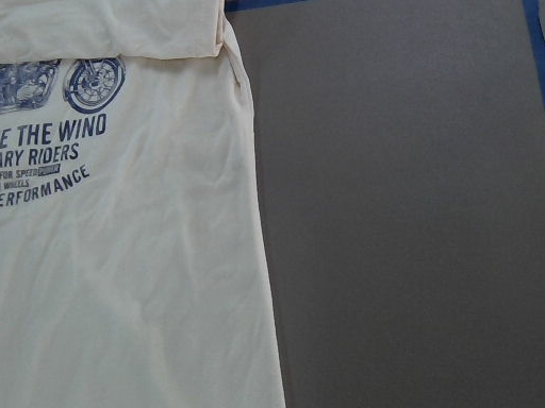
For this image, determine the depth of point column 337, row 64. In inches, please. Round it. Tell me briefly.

13 inches or so.

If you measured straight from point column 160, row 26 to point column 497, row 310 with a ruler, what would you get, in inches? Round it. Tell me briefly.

12 inches

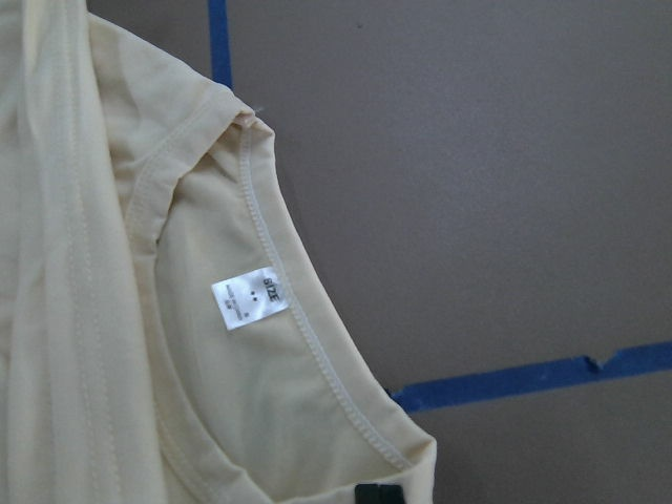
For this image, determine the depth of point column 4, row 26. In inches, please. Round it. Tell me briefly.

10 inches or so.

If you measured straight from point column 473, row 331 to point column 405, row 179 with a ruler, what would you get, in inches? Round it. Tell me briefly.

3 inches

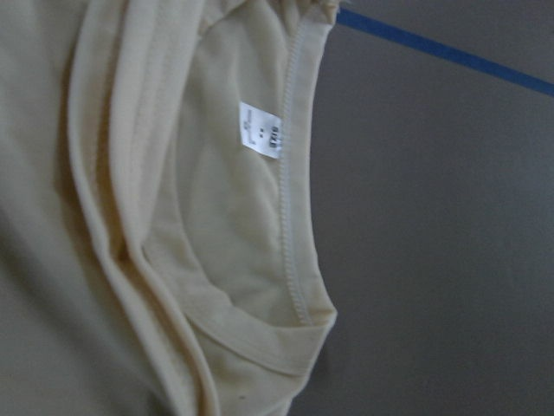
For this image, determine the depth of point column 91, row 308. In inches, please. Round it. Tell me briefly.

6 inches or so.

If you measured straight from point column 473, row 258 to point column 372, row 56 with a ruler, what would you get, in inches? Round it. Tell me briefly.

5 inches

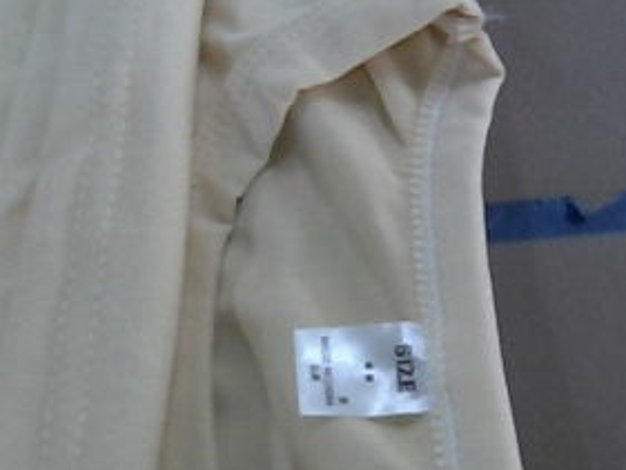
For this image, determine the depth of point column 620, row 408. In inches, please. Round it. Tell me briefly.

8 inches or so.

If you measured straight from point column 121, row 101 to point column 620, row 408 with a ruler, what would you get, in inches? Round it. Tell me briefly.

5 inches

